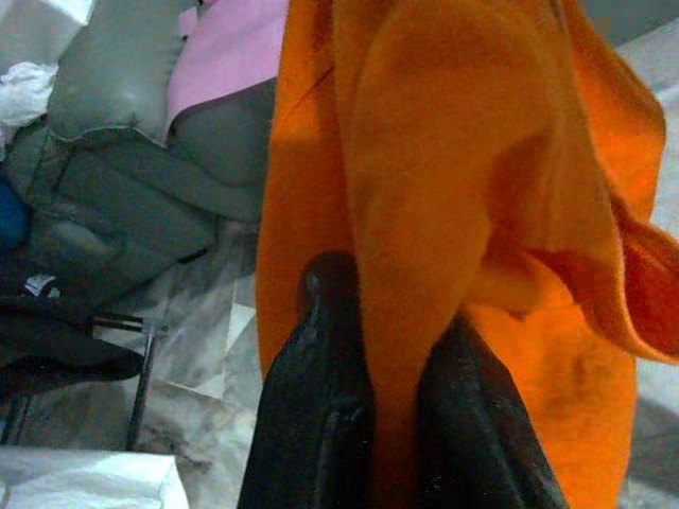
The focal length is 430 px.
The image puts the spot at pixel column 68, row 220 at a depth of 39 in.
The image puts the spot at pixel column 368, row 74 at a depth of 3 in.
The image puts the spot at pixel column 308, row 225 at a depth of 4 in.
